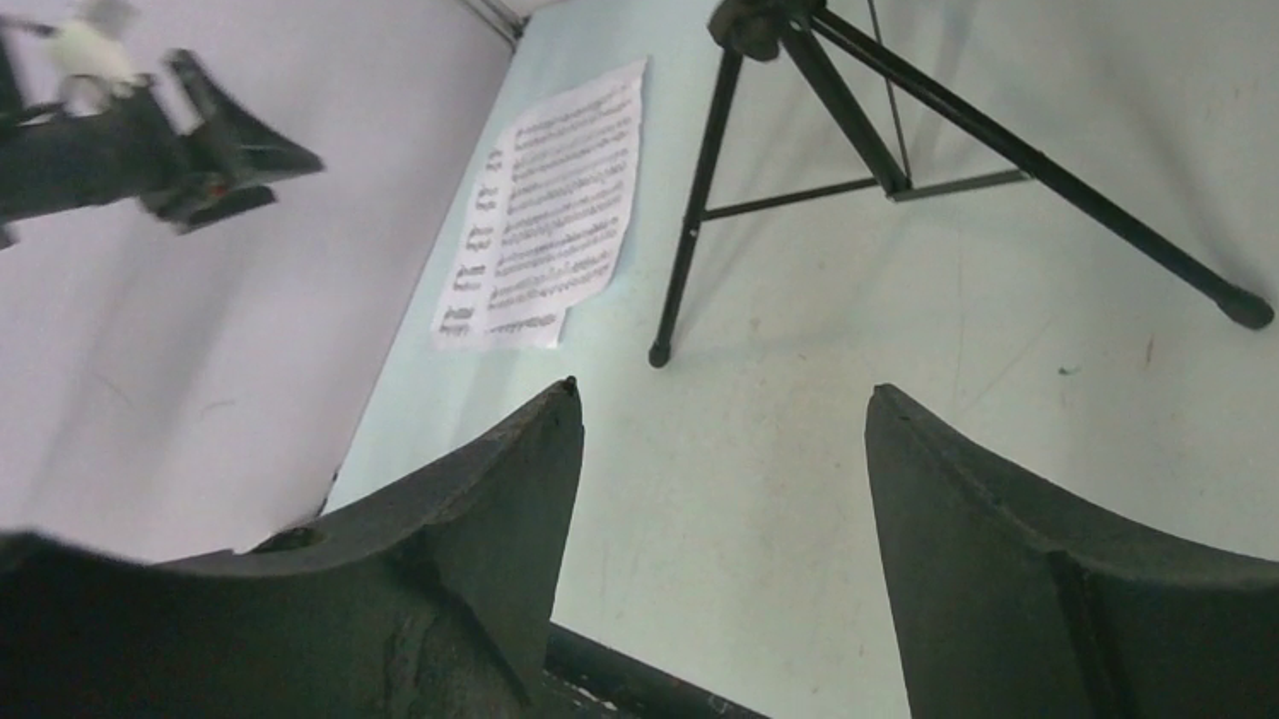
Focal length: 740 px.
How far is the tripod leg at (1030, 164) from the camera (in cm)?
40.9
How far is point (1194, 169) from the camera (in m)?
0.464
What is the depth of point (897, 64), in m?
0.389
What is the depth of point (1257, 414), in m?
0.396
